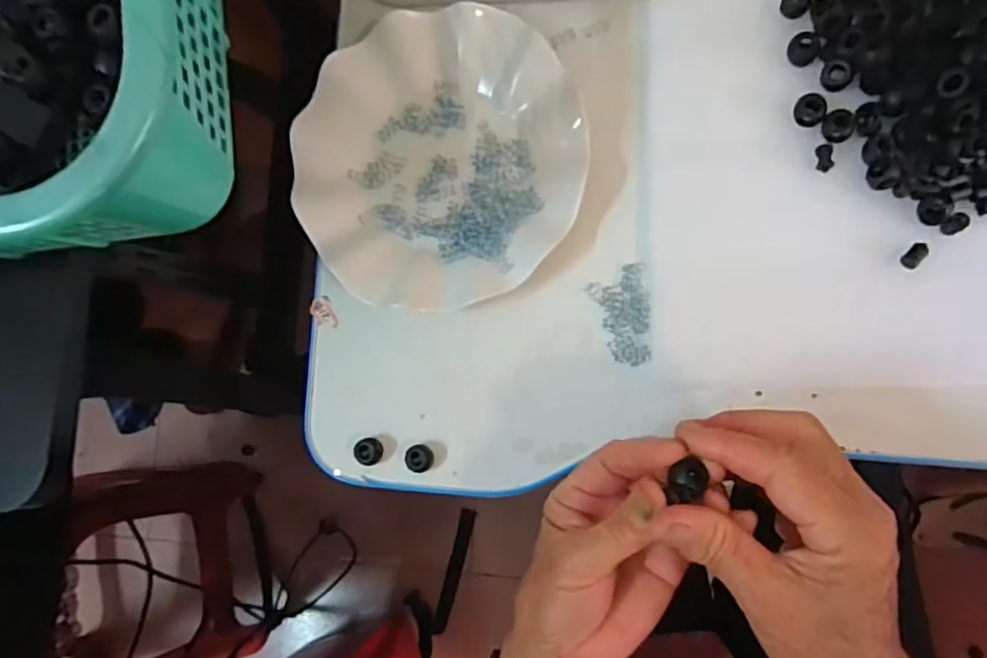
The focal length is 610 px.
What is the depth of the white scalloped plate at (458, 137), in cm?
38.4
